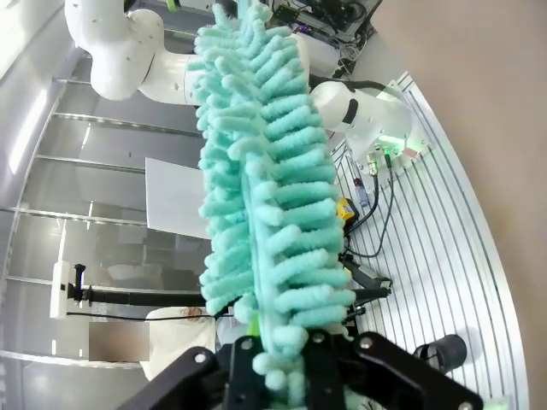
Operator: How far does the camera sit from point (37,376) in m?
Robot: ~1.66 m
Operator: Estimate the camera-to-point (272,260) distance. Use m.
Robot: ~0.11 m
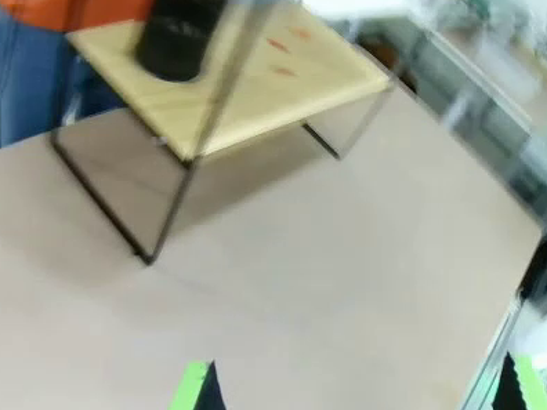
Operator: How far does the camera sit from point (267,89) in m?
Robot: ~0.57 m
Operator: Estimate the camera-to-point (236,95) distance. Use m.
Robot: ~0.53 m
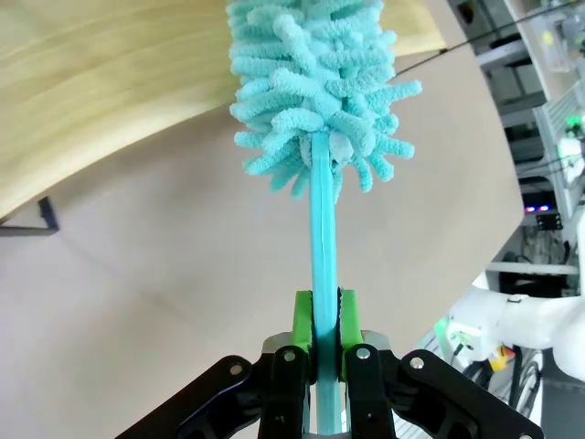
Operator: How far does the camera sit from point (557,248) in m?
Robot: ~2.77 m
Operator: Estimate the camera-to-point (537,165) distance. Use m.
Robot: ~1.32 m
